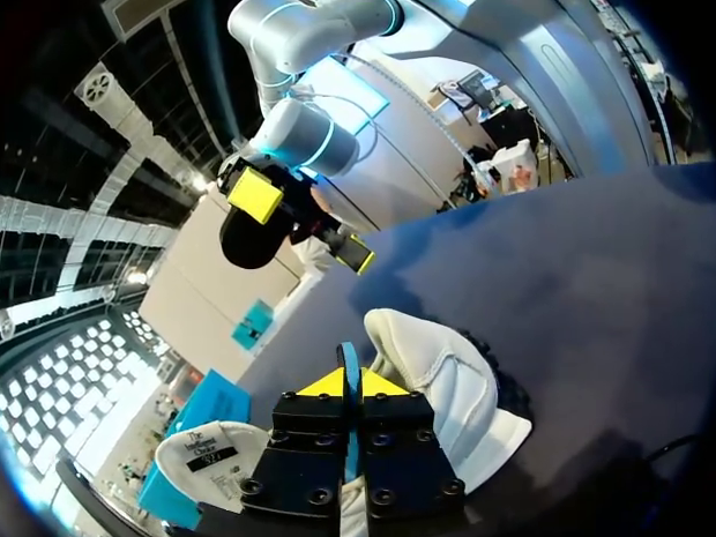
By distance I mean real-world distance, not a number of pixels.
**I want to know how far the spot at (206, 244) is from the spot at (390, 192). Round it. Tell me briefly.**
approx 1.8 meters

**Tell me how far it is between the spot at (203, 271) and the spot at (425, 139). Round it. Tell me briefly.**
Just about 2.6 meters.

**Find the depth of the spot at (203, 271). Round it. Answer in a sentence.**
I'd say 1.9 meters.

**For this image, is the camera closer to the spot at (535, 390) or not, when compared with the spot at (292, 104)?**
Yes

**Depth estimate for the spot at (371, 267), please. Round it. Tell me briefly.**
Estimated at 0.6 meters.

**I want to know how far the spot at (425, 139) is from the camera. Round it. Answer in a sentence.**
Its depth is about 2.3 meters.

**distance camera the spot at (390, 192)
Round it. Tell me briefly.**
Estimated at 2.3 meters.

**please estimate depth for the spot at (206, 244)
Round it. Tell me briefly.**
1.9 meters.

